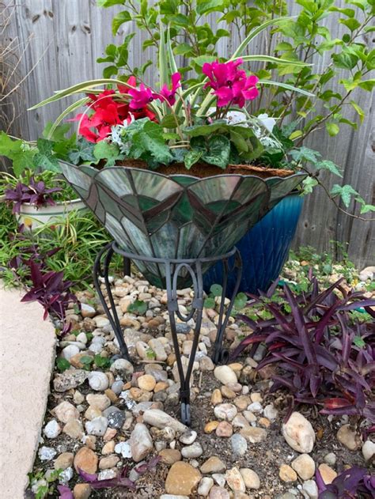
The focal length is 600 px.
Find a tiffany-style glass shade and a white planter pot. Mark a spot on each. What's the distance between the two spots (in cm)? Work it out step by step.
Tiffany-style glass shade: at (175, 209), depth: about 92.6 cm
White planter pot: at (47, 213), depth: about 165.5 cm
Offset across the image: about 37.0 cm
Depth offset = 165.5 - 92.6 = 72.9 cm
Total distance = sqrt(offset across the image^2 + depth offset^2) = sqrt(37.0^2 + 72.9^2) = 81.8 cm
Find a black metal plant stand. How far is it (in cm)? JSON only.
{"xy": [172, 305], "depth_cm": 96.4}
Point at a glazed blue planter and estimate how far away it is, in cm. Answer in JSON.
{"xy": [263, 248], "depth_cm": 141.5}
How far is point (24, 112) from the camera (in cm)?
208.7
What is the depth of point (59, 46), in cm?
194.4
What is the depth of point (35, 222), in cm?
166.0
